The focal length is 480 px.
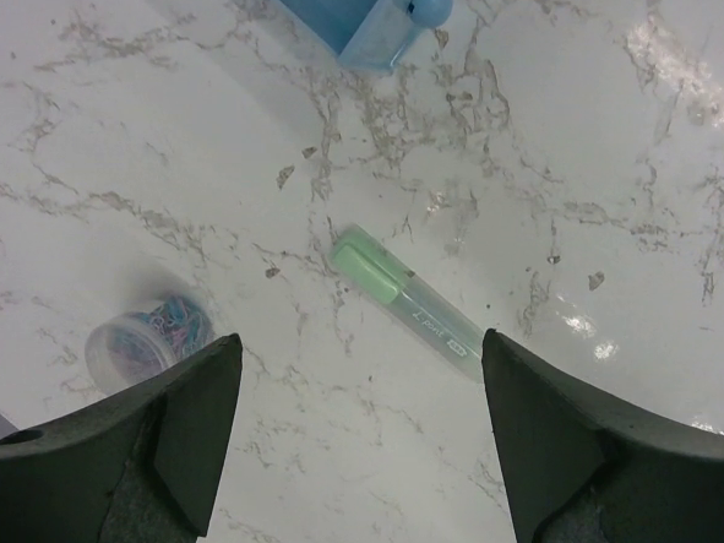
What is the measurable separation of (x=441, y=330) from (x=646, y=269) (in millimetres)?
112

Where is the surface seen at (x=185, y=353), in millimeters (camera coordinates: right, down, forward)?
(-112, 52, 303)

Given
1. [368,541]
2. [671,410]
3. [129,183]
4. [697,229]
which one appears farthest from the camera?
[368,541]

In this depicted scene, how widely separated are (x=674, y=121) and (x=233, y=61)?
0.754 feet

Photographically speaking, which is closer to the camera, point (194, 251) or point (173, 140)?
point (173, 140)

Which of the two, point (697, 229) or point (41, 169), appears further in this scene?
point (41, 169)

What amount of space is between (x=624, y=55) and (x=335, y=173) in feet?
0.506

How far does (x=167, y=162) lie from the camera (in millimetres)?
301

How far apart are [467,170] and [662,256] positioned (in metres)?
0.110

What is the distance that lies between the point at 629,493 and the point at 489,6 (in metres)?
0.231

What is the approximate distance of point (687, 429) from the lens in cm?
7.4

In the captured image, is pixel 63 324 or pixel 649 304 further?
pixel 63 324

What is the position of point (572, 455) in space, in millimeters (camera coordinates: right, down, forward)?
(37, 32, 82)

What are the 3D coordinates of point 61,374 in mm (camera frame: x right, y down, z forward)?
(-242, 83, 383)

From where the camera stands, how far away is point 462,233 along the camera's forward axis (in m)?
0.268

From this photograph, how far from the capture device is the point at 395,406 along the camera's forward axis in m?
0.313

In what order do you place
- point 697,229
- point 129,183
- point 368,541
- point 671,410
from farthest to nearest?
point 368,541 → point 129,183 → point 671,410 → point 697,229

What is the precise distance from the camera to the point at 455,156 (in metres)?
0.256

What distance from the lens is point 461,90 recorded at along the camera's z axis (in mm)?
245

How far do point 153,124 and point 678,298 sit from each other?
1.035 feet

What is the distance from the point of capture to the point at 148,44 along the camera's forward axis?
0.917 feet

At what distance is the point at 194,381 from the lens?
0.351 feet

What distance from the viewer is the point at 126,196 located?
315 mm
